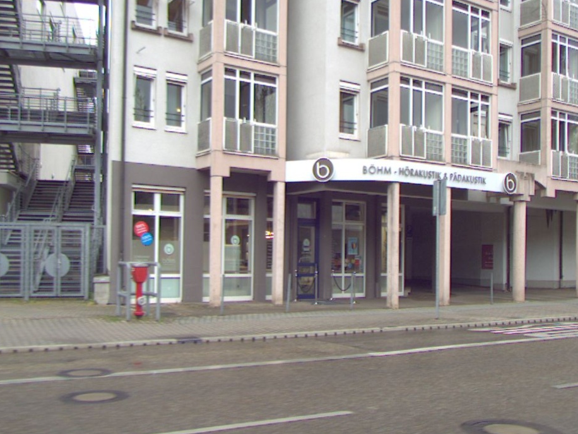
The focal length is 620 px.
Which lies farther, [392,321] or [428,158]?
[428,158]

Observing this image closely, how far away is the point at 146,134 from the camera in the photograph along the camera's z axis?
18.1 metres

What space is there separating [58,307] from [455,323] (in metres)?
9.83

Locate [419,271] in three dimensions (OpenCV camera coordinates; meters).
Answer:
(6.75, 2.74, 32.48)

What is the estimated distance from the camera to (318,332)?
526 inches

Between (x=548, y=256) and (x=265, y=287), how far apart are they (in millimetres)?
15031

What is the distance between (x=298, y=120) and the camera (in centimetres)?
1993

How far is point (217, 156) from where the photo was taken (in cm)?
1799

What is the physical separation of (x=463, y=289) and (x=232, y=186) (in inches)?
442

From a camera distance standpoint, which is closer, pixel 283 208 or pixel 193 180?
pixel 193 180

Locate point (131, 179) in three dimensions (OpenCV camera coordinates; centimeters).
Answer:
(-454, -104, 1778)

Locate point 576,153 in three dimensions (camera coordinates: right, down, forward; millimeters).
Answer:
(11009, -2319, 24274)

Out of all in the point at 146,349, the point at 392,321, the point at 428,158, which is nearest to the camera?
the point at 146,349

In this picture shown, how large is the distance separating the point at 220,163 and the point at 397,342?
27.8ft

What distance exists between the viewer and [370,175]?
18.5m

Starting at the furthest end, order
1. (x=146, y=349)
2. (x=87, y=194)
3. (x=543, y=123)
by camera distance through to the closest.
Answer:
(x=87, y=194) > (x=543, y=123) > (x=146, y=349)

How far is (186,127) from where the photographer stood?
18.9 m

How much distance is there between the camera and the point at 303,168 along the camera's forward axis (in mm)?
18892

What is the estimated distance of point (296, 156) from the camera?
65.4 feet

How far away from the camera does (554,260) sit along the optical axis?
28995 millimetres

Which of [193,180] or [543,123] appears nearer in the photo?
[193,180]

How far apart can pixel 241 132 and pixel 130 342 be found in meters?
8.66

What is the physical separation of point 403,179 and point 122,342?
10.6 metres
